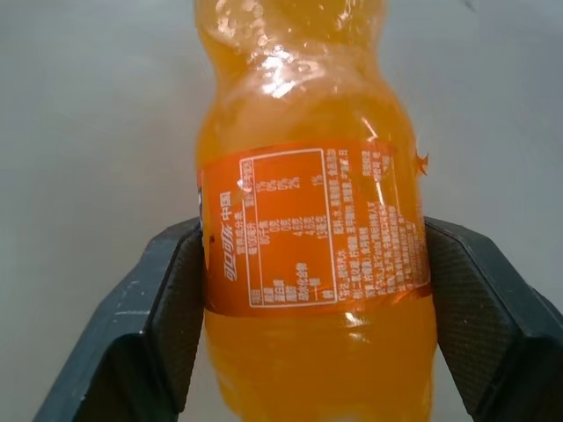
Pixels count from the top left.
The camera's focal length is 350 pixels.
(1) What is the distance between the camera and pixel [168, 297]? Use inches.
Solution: 2.6 inches
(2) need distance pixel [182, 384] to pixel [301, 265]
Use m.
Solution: 0.036 metres
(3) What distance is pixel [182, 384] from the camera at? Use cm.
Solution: 7.2 centimetres
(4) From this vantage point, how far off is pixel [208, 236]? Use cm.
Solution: 7.9 centimetres
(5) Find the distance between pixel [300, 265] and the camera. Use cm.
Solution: 6.9 centimetres
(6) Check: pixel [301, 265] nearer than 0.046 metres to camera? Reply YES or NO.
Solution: NO
